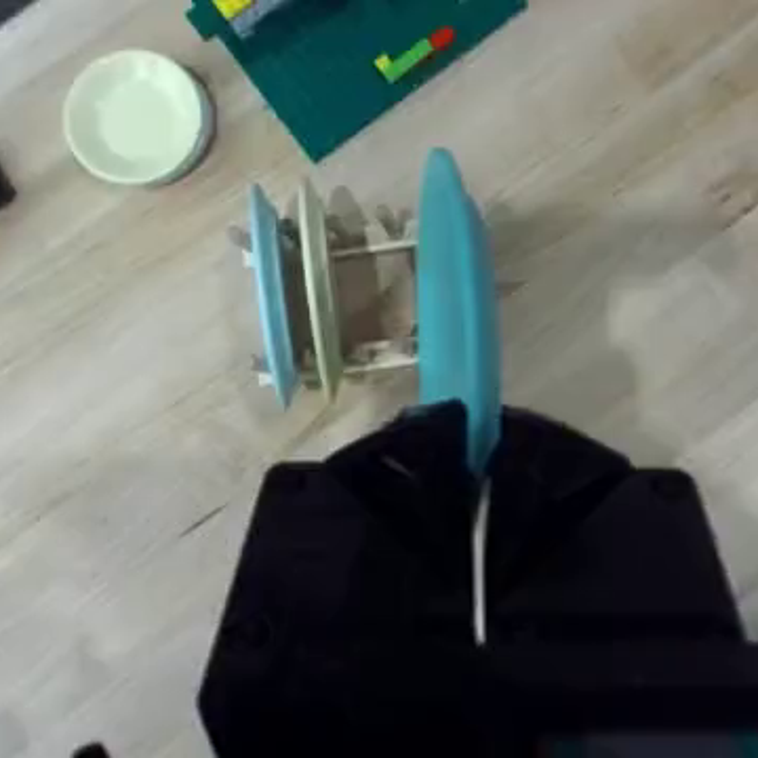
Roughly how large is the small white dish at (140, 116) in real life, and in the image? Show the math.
Physical size ≈ 8.6 cm
Edges: (62, 117), (215, 117)
Apparent size = 215 - 62 = 153 px
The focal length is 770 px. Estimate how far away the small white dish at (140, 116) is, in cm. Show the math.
Distance = focal length * physical size / apparent size = 770 * 8.6 / 153 = 43.3 cm
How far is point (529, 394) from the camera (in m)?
0.46
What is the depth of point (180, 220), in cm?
46.0
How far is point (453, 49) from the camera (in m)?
0.46
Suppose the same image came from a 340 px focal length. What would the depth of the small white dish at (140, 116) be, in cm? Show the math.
Distance = focal length * physical size / apparent size = 340 * 8.6 / 153 = 19.1 cm
